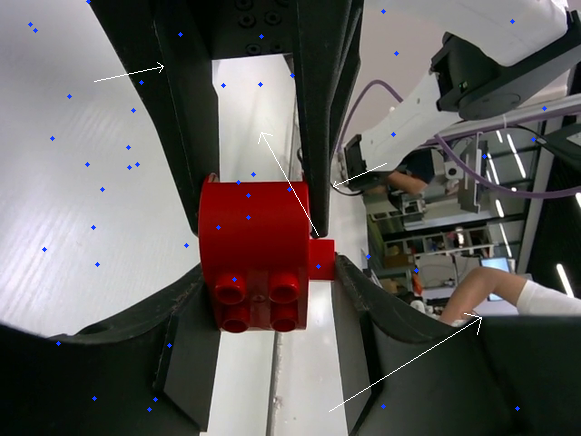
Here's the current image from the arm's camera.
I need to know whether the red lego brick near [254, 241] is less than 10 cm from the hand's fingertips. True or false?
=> True.
